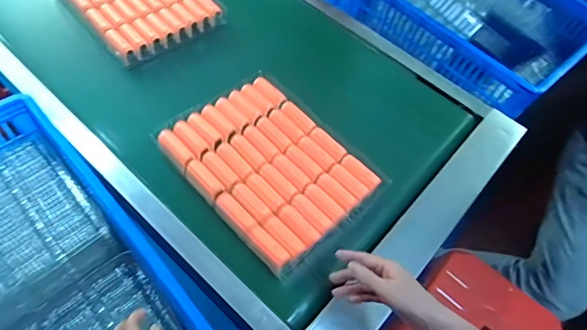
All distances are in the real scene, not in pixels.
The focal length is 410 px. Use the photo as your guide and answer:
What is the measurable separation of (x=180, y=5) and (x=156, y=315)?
66.4 centimetres

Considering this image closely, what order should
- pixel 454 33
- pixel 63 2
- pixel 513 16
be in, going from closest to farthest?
pixel 63 2, pixel 454 33, pixel 513 16

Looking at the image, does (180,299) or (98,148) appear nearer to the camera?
(180,299)

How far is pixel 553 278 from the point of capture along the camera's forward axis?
107.3 cm

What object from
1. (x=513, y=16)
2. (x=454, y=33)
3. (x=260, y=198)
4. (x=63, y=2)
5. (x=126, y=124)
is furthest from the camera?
(x=513, y=16)

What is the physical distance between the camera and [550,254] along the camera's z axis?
1.068m

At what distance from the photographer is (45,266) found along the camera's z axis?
2.243 feet

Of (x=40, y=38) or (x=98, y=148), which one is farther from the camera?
(x=40, y=38)

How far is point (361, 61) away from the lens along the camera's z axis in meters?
1.036

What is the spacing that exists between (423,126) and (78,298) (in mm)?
813

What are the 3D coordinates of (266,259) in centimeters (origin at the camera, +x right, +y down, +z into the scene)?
(-4.3, 14.9, 64.5)

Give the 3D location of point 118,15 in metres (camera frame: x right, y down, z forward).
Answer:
(-0.382, -0.326, 0.879)

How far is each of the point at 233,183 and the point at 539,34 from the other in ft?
3.104

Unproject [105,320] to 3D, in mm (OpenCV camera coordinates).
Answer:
(-323, 267, 685)

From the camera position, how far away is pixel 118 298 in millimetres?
697

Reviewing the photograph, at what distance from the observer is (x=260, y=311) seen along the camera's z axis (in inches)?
24.10

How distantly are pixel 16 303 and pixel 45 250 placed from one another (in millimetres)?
109

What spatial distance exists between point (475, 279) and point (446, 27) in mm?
587

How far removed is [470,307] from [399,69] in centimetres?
54.2

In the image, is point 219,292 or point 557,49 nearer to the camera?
point 219,292

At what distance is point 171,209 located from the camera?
69.4 centimetres

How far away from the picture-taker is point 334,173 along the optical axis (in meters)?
0.742

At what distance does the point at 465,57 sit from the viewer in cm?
103.5
